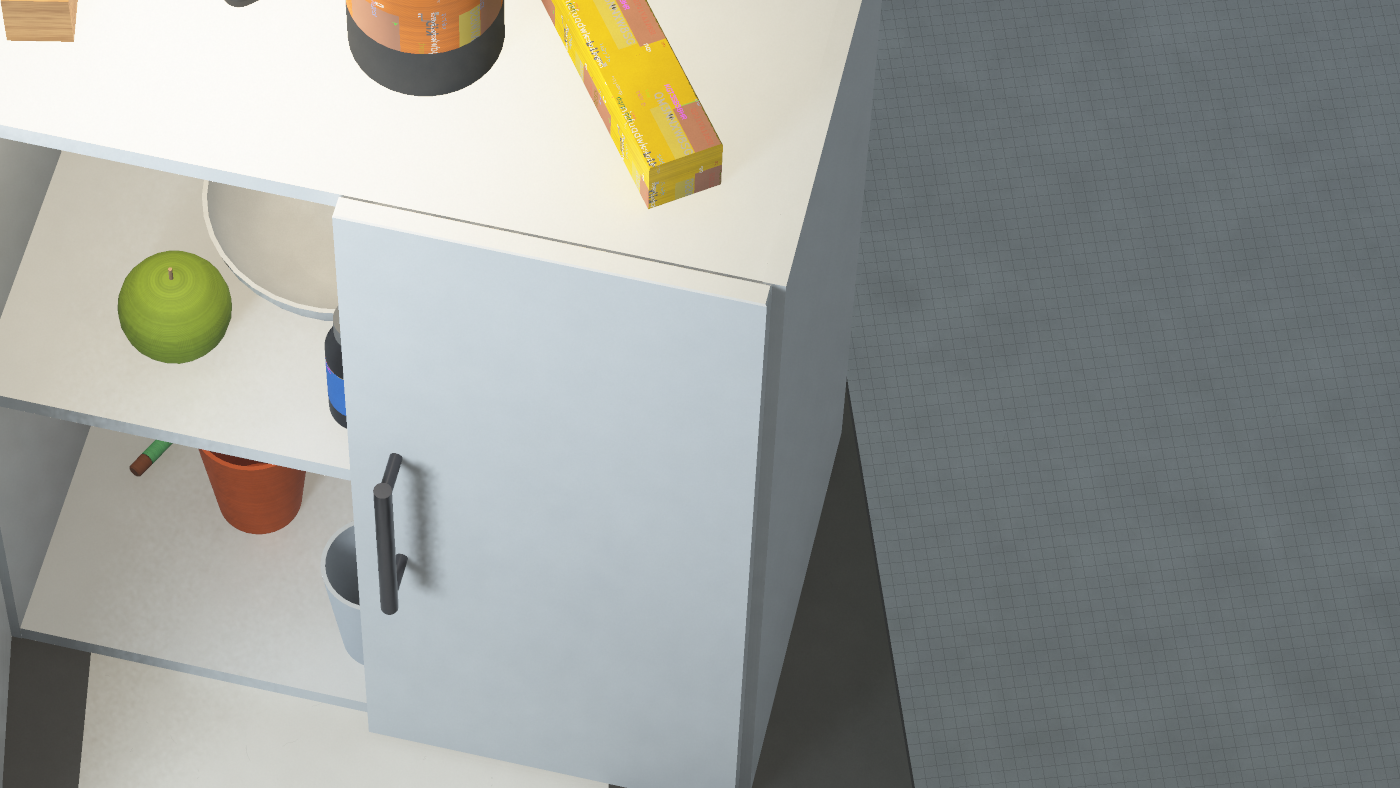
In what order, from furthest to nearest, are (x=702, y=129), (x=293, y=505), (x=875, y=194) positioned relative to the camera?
(x=875, y=194) > (x=293, y=505) > (x=702, y=129)

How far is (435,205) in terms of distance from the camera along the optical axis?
266.0 centimetres

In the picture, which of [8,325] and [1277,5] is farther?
[1277,5]

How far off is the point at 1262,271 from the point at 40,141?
6.609 ft

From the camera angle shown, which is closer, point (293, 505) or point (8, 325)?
point (8, 325)

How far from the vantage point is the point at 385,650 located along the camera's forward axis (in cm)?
306.3

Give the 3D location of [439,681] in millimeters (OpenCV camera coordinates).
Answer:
(-165, 182, 3081)

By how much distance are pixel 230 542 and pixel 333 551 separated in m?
0.125

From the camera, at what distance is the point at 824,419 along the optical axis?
3.117 m

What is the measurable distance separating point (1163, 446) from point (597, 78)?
1801mm

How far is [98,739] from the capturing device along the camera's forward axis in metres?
3.158

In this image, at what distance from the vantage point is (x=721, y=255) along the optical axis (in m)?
2.648

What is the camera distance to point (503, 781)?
3149mm

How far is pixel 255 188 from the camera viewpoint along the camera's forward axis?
2.677 metres

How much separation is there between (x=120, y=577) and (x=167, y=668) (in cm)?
7.1

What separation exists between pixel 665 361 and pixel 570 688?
1.336ft

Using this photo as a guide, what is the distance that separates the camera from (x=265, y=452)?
9.576 ft

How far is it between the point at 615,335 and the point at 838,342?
431 millimetres

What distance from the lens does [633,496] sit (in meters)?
2.833

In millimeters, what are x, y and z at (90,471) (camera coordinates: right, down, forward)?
(-407, 52, 3250)

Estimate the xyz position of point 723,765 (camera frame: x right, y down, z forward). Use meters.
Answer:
(0.015, 0.236, 3.089)

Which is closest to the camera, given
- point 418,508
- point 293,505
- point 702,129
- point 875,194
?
point 702,129
